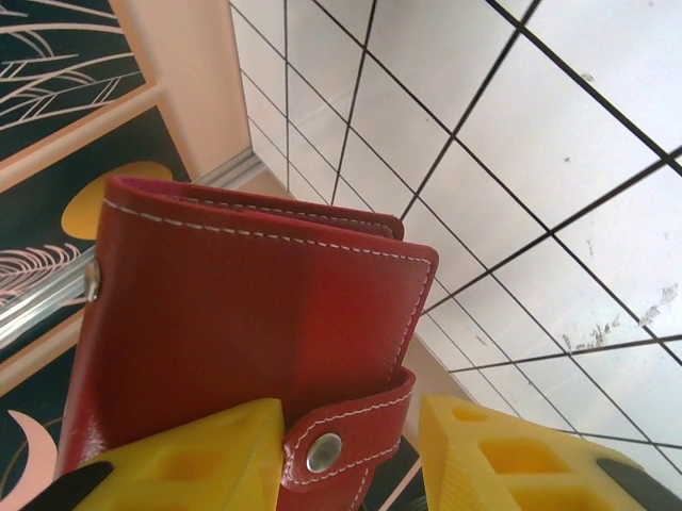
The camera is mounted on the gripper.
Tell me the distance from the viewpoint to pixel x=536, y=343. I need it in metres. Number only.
0.41
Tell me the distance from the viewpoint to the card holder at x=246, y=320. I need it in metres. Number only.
0.08
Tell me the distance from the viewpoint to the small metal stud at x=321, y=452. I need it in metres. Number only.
0.09
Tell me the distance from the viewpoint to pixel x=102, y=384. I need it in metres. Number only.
0.07
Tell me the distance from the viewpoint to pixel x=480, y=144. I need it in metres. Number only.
0.30
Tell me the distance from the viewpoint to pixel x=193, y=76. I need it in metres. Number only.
0.55
